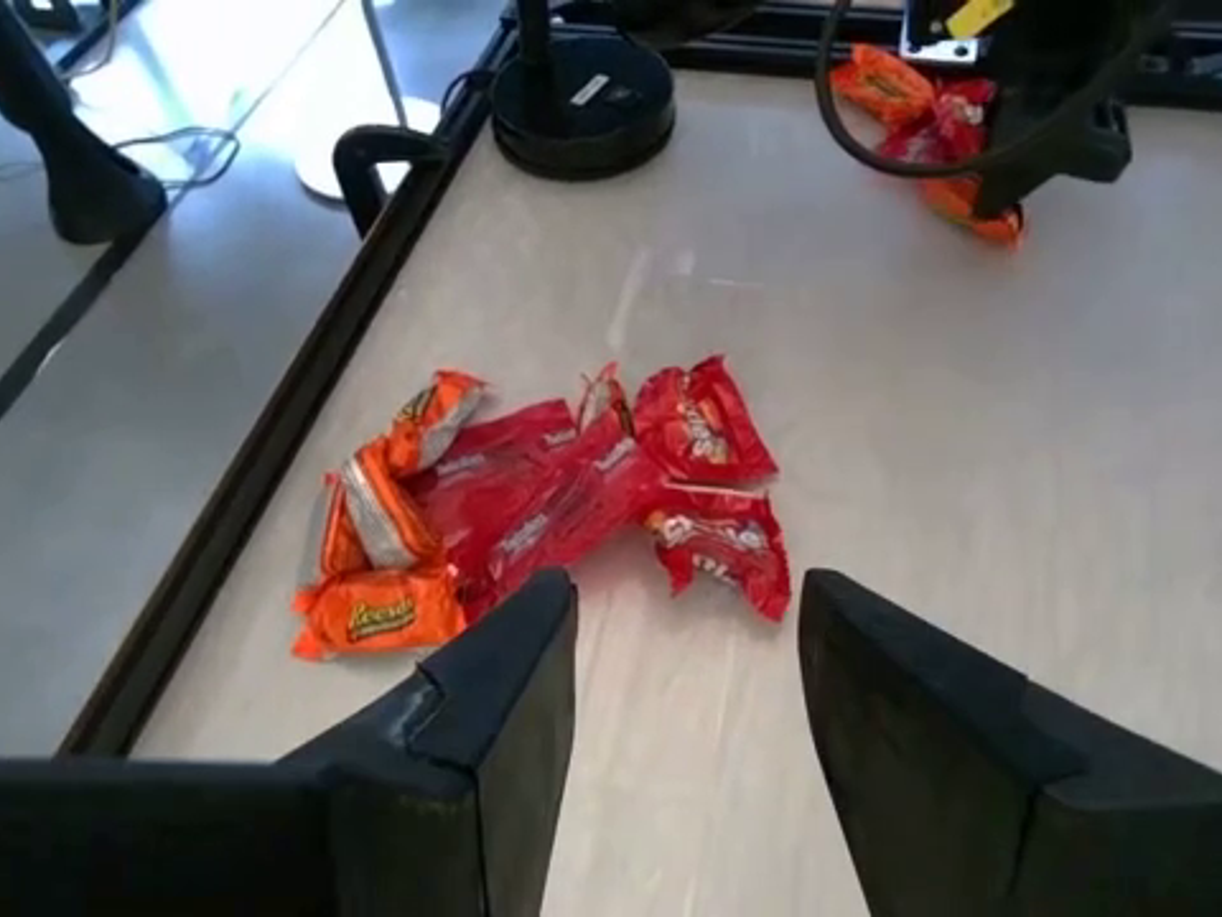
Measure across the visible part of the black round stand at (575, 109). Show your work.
Physical size ≈ 12.2 cm
Edges: (492, 109), (673, 109)
Size in pixels = 673 - 492 = 181 px
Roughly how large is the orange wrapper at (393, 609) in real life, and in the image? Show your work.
Physical size ≈ 6.9 cm
Edges: (308, 619), (457, 602)
Size in pixels = √((457 - 308)² + (619 - 602)²) = 150 px
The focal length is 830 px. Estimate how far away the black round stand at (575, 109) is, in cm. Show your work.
Distance = focal length · physical size / size in pixels = 830 · 12.2 / 181 = 55.9 cm
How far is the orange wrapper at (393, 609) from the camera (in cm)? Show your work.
Distance = focal length · physical size / size in pixels = 830 · 6.9 / 150 = 38.2 cm
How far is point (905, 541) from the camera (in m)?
0.382
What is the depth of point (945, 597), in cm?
36.5
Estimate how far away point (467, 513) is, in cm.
40.0
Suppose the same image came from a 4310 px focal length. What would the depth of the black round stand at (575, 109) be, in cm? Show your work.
Distance = focal length · physical size / size in pixels = 4310 · 12.2 / 181 = 290.5 cm
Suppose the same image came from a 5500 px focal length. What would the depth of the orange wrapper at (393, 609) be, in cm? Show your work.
Distance = focal length · physical size / size in pixels = 5500 · 6.9 / 150 = 253.0 cm
